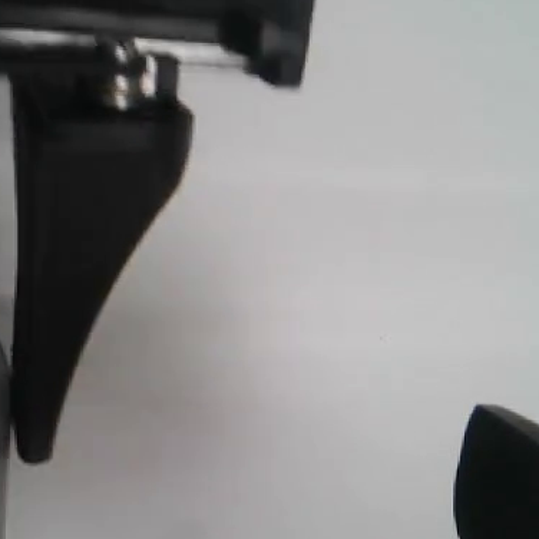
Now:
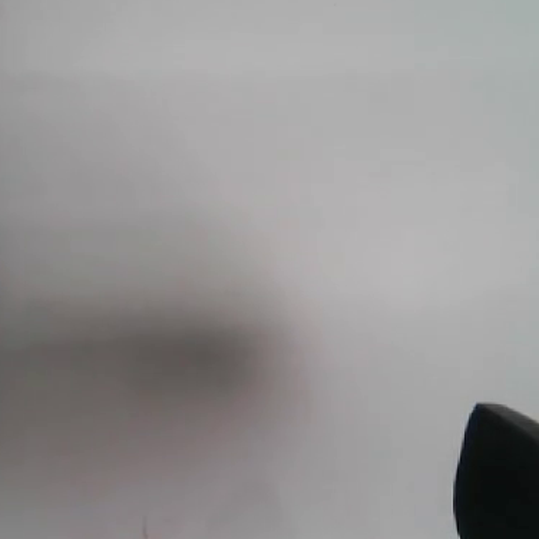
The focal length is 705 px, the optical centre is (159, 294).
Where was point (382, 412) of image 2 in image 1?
out of view
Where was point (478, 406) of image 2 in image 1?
on the gripper
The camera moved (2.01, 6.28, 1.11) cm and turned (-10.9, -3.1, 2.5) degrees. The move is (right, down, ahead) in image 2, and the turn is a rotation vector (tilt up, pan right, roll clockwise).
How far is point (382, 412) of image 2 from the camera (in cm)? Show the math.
In image 1: out of view, so can't triangulate
Depth by eye: about 15.7 cm
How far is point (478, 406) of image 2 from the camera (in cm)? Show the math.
In image 1: it moves with the camera, so can't triangulate
Depth by eye: about 11.7 cm
